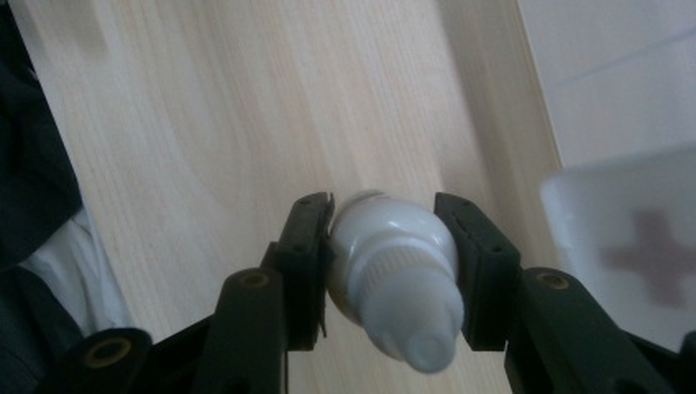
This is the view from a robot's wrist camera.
> Quick one: depth of the small white bottle at x=391, y=284? A rough figure will do.
0.07 m
> How far from the camera would you say the surface at x=156, y=291 is? A rough figure will do.
0.17 m
> Camera-to-wooden table at x=204, y=107 range? A rough figure will do.
0.16 m
